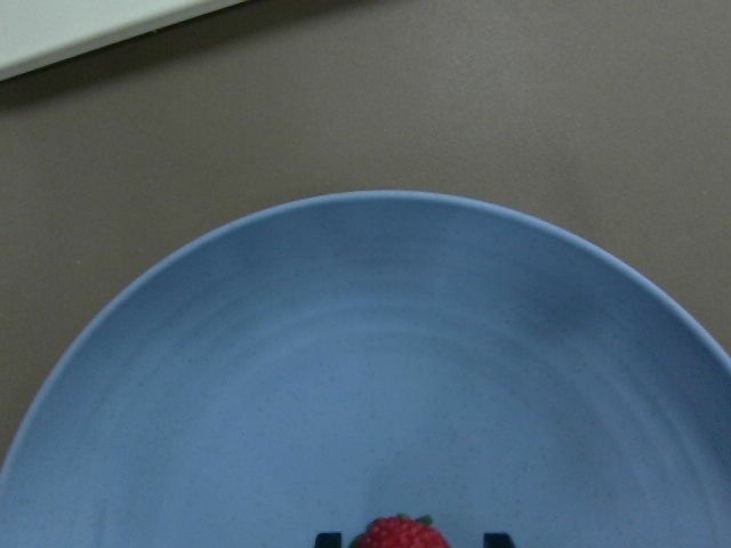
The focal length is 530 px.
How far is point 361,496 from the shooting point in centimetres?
16.3

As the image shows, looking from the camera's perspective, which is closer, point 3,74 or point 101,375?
point 101,375

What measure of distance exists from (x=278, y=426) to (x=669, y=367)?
0.385 feet

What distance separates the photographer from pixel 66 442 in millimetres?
155

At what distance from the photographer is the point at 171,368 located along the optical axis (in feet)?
0.539

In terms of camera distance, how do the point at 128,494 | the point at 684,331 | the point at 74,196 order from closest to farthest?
1. the point at 684,331
2. the point at 128,494
3. the point at 74,196

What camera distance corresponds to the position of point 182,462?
0.549 ft

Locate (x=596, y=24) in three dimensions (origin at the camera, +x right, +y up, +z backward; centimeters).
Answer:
(8.1, 8.7, -18.5)

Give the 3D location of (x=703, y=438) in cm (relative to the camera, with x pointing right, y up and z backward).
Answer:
(9.3, -4.6, -14.5)

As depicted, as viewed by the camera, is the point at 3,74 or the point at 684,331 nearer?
the point at 684,331

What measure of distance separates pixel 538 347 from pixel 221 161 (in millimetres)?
126

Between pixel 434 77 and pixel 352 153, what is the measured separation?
4.0cm

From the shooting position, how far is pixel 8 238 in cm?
19.3

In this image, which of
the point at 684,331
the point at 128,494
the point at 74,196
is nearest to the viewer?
the point at 684,331

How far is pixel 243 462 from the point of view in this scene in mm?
168

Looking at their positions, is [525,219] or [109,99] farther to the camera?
[109,99]

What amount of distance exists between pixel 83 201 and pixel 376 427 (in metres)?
0.132

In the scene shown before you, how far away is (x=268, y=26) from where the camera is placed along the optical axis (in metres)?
0.197

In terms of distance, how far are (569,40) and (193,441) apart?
0.186 m

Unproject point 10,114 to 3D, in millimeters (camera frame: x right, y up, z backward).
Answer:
(-136, 60, -201)

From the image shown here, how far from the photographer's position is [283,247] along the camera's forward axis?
0.519ft

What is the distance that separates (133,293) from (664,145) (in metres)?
0.175

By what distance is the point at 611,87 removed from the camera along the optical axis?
7.12 inches
